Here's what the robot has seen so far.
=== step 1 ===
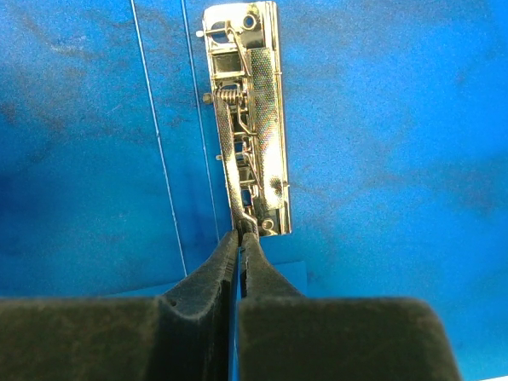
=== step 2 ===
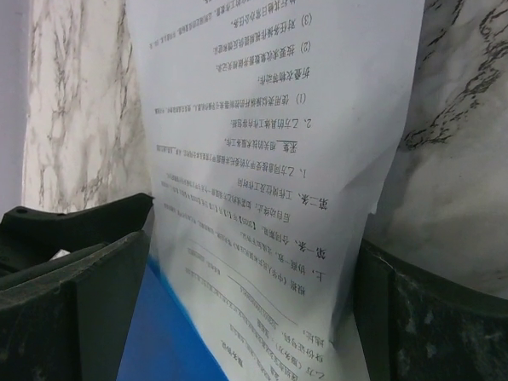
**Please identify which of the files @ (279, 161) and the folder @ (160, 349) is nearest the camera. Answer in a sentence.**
In this photo, of the files @ (279, 161) and the folder @ (160, 349), the one closer to the camera is the files.

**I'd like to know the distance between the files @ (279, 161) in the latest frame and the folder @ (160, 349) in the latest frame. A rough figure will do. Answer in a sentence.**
Between the files @ (279, 161) in the latest frame and the folder @ (160, 349) in the latest frame, the distance is 25 cm.

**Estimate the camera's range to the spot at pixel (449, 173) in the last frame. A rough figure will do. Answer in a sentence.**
The spot at pixel (449, 173) in the last frame lies at roughly 12 cm from the camera.

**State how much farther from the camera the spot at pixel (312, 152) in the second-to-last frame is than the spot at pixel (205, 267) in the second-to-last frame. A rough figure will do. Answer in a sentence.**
The camera's distance to the spot at pixel (312, 152) in the second-to-last frame is greater than its distance to the spot at pixel (205, 267) in the second-to-last frame by 5 cm.

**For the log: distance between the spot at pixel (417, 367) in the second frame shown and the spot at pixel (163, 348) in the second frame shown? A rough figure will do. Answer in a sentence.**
The estimated distance from the spot at pixel (163, 348) in the second frame shown to the spot at pixel (417, 367) in the second frame shown is 28 cm.

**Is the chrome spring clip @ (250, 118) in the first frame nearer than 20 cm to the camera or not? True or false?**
True.

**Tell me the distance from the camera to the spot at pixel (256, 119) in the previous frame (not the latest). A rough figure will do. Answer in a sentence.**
The range from the camera to the spot at pixel (256, 119) in the previous frame (not the latest) is 14 cm.

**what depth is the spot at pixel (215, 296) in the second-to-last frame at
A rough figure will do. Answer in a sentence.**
The camera is separated from the spot at pixel (215, 296) in the second-to-last frame by 8 cm.

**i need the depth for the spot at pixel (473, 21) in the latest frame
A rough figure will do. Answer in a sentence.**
The spot at pixel (473, 21) in the latest frame lies at roughly 10 cm from the camera.

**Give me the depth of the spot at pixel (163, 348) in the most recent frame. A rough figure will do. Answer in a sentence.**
The distance between the camera and the spot at pixel (163, 348) in the most recent frame comes out to 31 cm.

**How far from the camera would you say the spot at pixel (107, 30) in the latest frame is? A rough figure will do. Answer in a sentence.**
The spot at pixel (107, 30) in the latest frame sits 28 cm from the camera.

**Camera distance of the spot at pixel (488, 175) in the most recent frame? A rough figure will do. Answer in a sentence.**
Measured from the camera, the spot at pixel (488, 175) in the most recent frame is 11 cm away.

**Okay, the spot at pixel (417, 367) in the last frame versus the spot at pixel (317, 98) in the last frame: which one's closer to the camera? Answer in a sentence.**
Comparing the spot at pixel (417, 367) in the last frame and the spot at pixel (317, 98) in the last frame, the smaller distance from the camera belongs to the spot at pixel (417, 367) in the last frame.

